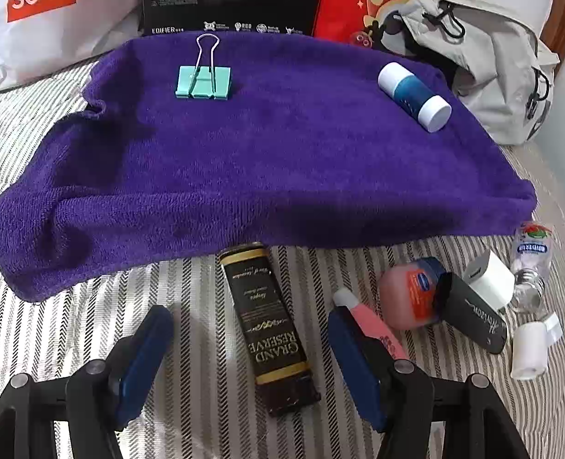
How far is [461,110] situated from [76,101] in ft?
1.234

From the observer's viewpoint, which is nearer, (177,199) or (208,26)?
(177,199)

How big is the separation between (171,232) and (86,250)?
0.044 m

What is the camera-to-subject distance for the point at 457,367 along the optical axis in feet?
0.405

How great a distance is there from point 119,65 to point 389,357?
0.834ft

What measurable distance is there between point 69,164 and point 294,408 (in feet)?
0.504

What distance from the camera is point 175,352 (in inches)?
4.22

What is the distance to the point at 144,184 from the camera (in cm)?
14.5

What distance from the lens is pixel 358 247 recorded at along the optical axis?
0.498 ft

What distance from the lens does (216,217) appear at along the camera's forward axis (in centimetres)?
11.2

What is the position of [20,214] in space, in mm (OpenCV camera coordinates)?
(-110, -7, 81)

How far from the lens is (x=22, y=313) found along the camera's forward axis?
9.4cm

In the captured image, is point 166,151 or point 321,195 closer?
point 321,195

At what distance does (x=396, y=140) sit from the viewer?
21.2cm

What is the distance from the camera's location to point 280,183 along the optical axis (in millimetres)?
162

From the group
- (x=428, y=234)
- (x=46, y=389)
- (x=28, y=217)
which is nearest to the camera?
(x=46, y=389)

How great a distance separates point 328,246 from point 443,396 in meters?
0.094

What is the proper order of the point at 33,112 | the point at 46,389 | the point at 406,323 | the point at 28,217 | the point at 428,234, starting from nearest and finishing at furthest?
the point at 46,389
the point at 28,217
the point at 406,323
the point at 428,234
the point at 33,112

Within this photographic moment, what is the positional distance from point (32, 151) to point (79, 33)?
0.155 meters

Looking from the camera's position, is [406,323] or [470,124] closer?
[406,323]

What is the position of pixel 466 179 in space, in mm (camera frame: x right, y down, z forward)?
(162, -44, 207)

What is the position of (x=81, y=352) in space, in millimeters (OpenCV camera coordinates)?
(-90, 56, 95)

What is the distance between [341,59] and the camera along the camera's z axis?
0.247m
